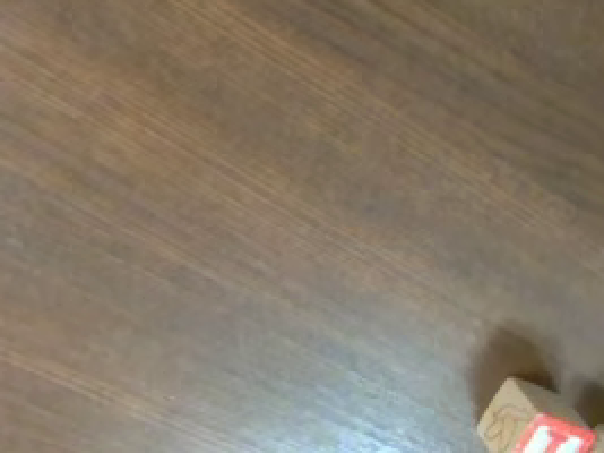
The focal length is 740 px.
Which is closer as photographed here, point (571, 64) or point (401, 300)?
point (571, 64)

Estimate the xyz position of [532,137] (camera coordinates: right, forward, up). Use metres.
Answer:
(0.092, 0.295, 0.036)

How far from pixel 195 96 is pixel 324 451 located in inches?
6.55

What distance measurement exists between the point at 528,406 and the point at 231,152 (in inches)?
6.35

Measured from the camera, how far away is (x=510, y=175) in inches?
11.77

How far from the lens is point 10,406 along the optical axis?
30.3 centimetres

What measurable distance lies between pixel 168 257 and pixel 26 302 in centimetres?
5.9

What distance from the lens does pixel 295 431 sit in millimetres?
324

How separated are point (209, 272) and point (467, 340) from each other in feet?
0.380

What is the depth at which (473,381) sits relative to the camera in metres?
0.328

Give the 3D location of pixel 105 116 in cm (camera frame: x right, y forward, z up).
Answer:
(-7.3, 27.0, 4.1)

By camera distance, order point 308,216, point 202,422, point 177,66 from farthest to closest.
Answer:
point 202,422, point 308,216, point 177,66

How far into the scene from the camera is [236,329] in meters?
0.305

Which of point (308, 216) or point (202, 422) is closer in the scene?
point (308, 216)

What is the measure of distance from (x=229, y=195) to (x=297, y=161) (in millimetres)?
30

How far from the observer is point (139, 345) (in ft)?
0.991

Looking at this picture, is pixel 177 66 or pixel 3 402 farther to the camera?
pixel 3 402

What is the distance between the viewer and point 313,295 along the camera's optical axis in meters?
0.305

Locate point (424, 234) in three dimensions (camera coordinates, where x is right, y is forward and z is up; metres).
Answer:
(0.050, 0.302, -0.003)

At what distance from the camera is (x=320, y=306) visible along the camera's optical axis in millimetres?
307

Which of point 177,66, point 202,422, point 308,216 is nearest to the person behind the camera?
point 177,66

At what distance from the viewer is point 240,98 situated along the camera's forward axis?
275mm

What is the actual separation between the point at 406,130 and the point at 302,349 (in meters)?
0.101
